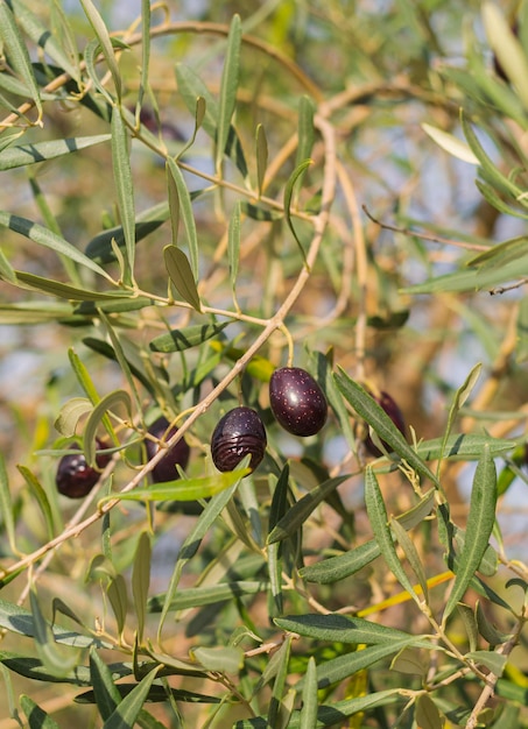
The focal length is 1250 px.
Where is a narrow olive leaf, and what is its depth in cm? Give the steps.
Location: (476, 530)
Edge pixels: (445, 621), (487, 448)
Span in the image = √((487 − 445)² + (621 − 448)²) = 178 px
Real span ≈ 5.2 cm
Distance from the camera = focal length × real span ÷ span in the image = 1250 × 5.2 ÷ 178 = 36.5 cm
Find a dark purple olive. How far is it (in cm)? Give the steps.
Location: (238, 439)
Edge pixels: (220, 469), (254, 410)
Span in the image = √((254 − 220)² + (469 − 410)²) = 68 px
Real span ≈ 2.1 cm
Distance from the camera = focal length × real span ÷ span in the image = 1250 × 2.1 ÷ 68 = 38.6 cm
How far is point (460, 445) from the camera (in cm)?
39.1
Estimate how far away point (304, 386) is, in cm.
39.8
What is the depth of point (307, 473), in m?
0.442
